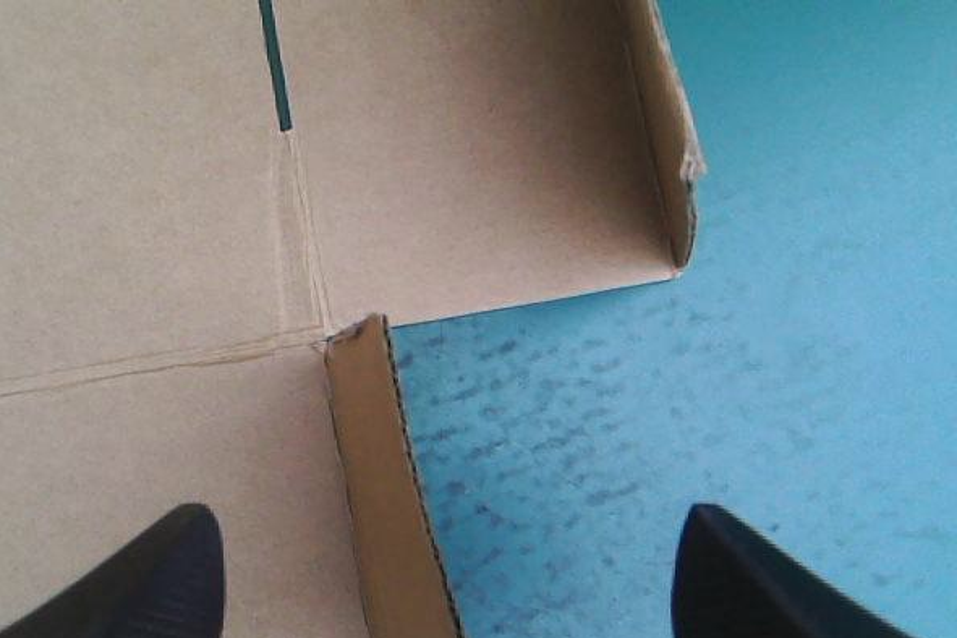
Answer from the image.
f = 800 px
> Figure out the distance from the fingertips to the box at column 149, row 258. (in centimetres) Roughly is fine.
14
